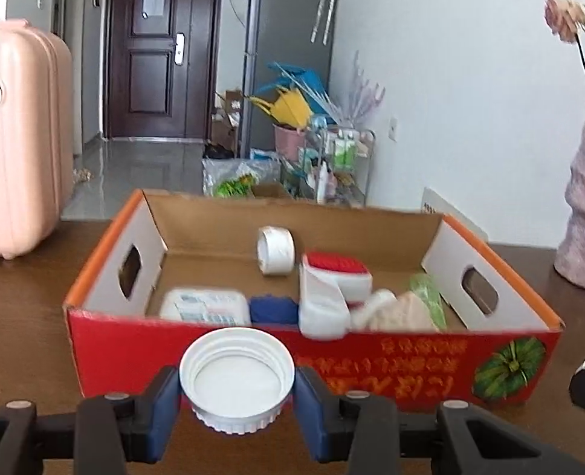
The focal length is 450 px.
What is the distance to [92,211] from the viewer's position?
258.8cm

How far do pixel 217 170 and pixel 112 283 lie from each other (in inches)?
97.18

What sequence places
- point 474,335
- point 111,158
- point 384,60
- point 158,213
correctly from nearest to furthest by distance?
point 474,335
point 158,213
point 384,60
point 111,158

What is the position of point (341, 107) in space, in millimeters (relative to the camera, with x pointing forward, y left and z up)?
(2542, -291, 752)

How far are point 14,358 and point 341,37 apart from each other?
106.60 inches

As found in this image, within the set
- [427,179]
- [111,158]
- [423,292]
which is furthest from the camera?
[111,158]

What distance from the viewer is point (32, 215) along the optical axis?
384 mm

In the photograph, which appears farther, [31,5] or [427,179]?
[31,5]

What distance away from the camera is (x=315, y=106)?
2434 millimetres

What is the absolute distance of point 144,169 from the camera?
137.77 inches

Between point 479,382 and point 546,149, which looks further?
point 546,149

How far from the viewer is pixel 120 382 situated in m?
0.245

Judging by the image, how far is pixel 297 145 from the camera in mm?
2466

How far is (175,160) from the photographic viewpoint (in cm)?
379.7

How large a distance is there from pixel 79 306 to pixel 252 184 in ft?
7.617

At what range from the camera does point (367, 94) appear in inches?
84.25

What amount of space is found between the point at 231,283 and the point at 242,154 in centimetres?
269.0

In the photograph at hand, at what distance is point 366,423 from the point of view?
90 mm

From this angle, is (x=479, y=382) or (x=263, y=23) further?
(x=263, y=23)

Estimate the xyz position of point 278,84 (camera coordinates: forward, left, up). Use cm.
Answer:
(260.1, 6.6, 91.6)

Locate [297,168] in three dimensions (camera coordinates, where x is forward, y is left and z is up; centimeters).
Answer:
(239.6, -2.7, 36.5)

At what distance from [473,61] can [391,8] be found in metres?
0.779

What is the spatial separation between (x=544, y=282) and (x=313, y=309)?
435 mm
